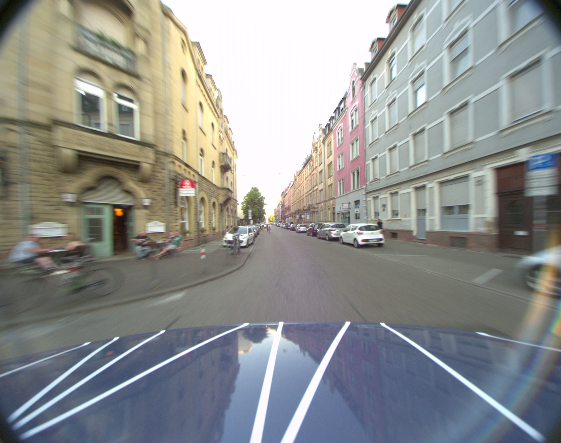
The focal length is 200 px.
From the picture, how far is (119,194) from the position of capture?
29.8ft

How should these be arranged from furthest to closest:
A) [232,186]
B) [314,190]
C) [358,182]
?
[314,190], [232,186], [358,182]

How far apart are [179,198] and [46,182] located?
4.72 m

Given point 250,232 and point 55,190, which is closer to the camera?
point 55,190

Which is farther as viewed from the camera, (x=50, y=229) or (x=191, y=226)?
(x=191, y=226)

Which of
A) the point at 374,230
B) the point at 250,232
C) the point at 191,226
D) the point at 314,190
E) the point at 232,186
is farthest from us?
the point at 314,190

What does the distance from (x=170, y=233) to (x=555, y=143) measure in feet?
51.9

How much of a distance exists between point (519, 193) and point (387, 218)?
338 inches

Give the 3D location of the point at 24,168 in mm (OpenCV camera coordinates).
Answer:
(-9086, -1965, 6970)

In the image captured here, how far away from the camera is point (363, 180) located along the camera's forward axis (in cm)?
2006

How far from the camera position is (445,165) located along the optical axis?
430 inches

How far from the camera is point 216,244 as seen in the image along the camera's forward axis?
1641 centimetres

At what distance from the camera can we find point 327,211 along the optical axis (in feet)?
107

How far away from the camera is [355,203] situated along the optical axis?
2204cm

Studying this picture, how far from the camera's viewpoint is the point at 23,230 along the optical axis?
22.9 ft

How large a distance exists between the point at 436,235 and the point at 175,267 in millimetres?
13903

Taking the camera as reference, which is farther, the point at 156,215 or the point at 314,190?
the point at 314,190

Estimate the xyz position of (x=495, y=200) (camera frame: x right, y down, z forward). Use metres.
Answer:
(9.47, -1.01, 8.71)

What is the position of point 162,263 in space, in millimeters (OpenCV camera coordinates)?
(-5255, 1764, 8672)

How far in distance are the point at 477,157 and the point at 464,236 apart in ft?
12.5

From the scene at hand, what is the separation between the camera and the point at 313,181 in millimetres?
41967

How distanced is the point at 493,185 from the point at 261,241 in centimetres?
1614

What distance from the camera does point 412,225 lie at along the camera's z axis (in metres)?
13.5
